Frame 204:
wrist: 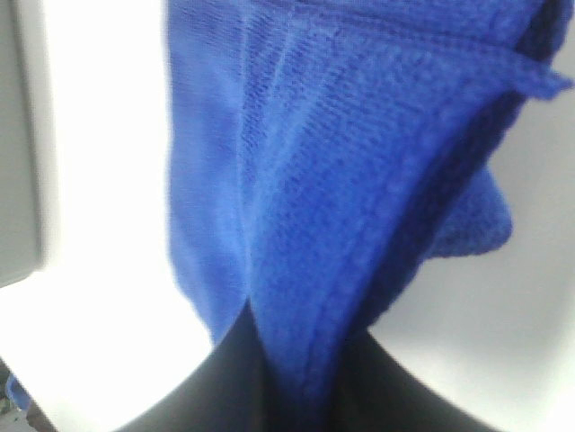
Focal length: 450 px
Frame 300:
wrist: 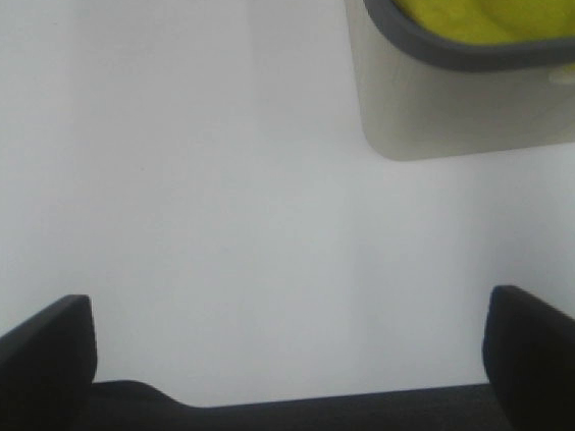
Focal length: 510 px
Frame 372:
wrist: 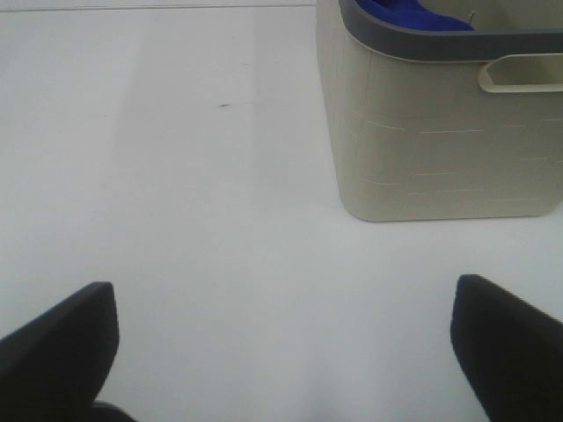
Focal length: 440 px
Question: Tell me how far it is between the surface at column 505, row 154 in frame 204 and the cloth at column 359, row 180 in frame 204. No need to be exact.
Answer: approx. 80mm

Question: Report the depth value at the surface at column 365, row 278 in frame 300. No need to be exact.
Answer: approx. 397mm

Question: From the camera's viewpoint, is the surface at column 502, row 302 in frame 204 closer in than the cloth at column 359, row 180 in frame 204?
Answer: no

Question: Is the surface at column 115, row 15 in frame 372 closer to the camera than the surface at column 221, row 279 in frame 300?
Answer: no

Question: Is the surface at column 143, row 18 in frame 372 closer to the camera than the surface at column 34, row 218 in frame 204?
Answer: no

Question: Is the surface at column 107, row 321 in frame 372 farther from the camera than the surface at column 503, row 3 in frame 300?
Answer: no

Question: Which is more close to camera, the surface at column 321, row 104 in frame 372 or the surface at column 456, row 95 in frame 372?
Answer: the surface at column 456, row 95 in frame 372

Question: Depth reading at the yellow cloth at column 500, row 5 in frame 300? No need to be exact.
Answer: approx. 375mm

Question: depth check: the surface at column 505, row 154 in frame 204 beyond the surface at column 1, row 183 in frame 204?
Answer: no

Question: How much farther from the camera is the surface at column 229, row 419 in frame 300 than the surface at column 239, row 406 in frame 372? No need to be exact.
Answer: 53mm

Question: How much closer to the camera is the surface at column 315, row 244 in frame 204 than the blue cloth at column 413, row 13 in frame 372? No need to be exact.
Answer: 438mm

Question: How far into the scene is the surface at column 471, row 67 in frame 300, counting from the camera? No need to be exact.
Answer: approx. 209mm

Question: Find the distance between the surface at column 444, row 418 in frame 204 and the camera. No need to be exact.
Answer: approx. 63mm

